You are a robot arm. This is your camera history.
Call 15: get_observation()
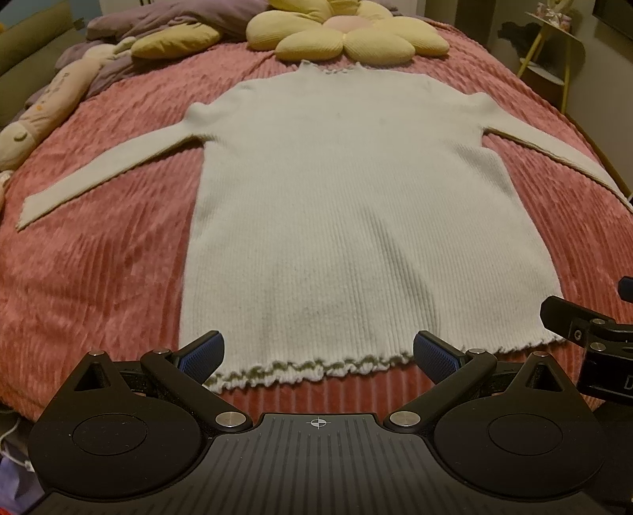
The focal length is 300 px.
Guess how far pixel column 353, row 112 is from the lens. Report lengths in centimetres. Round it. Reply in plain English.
It's about 39 cm away.
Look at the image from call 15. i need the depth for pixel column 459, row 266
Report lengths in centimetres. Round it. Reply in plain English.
The camera is 25 cm from pixel column 459, row 266.
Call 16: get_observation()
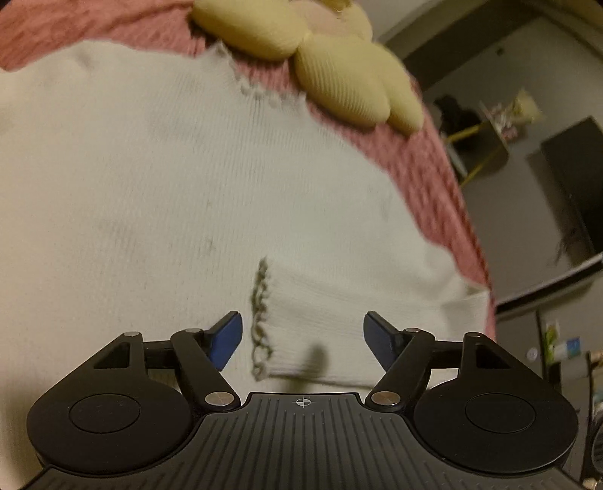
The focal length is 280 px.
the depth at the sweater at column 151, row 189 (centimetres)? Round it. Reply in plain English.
Its depth is about 14 cm.
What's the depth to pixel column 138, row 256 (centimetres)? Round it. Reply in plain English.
13 cm from the camera.
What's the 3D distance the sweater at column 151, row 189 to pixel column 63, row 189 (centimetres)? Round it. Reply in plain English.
5 cm
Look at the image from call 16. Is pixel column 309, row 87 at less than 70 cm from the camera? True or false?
True
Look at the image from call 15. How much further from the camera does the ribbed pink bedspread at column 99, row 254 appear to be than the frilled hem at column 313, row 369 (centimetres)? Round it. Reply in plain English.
I'd say 6 cm.
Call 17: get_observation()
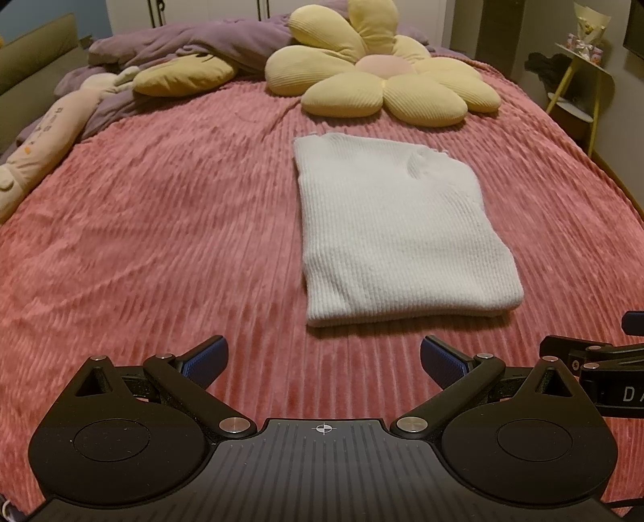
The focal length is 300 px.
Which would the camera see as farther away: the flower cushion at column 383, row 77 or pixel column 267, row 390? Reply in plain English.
The flower cushion at column 383, row 77 is further.
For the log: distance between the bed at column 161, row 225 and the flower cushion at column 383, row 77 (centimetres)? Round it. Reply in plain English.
Somewhere around 52 cm.
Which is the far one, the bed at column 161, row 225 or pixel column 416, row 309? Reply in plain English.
I think the bed at column 161, row 225.
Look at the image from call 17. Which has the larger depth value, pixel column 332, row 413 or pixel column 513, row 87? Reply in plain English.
Pixel column 513, row 87 is more distant.
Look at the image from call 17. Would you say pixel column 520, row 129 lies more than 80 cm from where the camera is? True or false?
False
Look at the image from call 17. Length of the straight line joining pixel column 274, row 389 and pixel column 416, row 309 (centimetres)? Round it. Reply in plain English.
Somewhere around 13 cm.
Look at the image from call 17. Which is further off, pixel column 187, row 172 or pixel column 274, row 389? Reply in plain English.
Pixel column 187, row 172 is further away.
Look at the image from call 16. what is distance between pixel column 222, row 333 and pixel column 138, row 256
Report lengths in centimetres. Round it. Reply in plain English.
They're about 6 cm apart.
